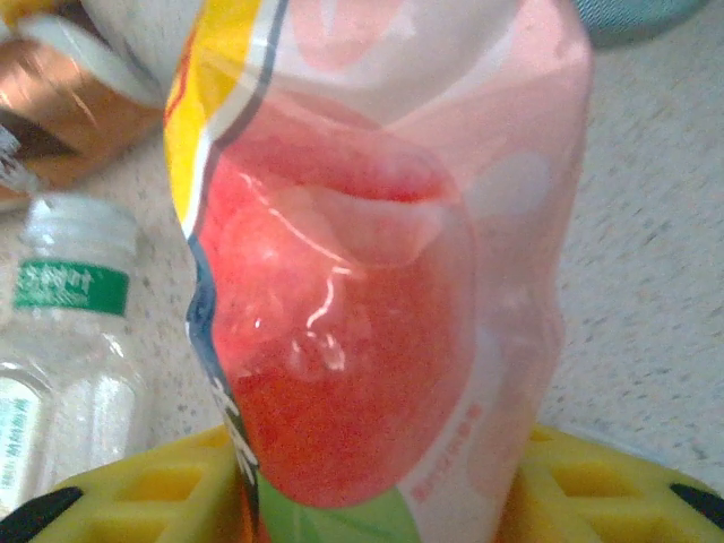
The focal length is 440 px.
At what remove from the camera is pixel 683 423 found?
20.4 centimetres

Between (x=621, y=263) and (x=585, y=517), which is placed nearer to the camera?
(x=585, y=517)

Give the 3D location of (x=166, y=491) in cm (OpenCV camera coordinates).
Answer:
(-3.2, 3.5, 7.1)

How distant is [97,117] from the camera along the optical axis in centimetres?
18.6

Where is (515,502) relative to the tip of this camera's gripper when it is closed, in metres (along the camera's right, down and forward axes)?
(0.021, 0.000, -0.027)

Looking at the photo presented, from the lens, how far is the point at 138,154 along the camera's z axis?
228 millimetres

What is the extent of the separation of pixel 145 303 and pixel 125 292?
2.6 centimetres

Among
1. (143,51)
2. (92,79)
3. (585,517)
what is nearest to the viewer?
(585,517)

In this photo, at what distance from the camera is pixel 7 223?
21.9 centimetres

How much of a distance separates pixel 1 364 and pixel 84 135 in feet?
0.32

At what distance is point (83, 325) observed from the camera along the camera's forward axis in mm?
169

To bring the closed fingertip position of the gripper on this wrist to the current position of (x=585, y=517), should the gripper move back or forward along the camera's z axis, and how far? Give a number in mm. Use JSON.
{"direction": "back", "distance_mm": 37}

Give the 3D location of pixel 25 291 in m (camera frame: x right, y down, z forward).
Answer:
(-0.128, 0.006, 0.166)

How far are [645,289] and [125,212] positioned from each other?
247 mm

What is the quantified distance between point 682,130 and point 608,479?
24.0cm

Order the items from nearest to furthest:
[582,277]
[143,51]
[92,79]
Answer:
[92,79]
[582,277]
[143,51]

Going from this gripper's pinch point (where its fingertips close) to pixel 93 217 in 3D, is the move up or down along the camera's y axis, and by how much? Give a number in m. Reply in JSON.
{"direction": "up", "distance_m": 0.058}

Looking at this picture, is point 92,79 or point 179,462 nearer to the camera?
point 179,462

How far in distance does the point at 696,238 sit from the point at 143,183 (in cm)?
28.3

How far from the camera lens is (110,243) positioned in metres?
0.18

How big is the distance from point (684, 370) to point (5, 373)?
28.3cm

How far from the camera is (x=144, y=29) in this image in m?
0.24

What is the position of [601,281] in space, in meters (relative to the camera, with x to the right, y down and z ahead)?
(0.117, 0.003, 0.217)

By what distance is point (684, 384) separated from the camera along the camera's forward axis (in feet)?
0.68

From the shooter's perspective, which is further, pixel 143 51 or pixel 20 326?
pixel 143 51

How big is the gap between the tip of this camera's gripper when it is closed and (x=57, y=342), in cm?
13.4

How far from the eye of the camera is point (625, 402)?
205 millimetres
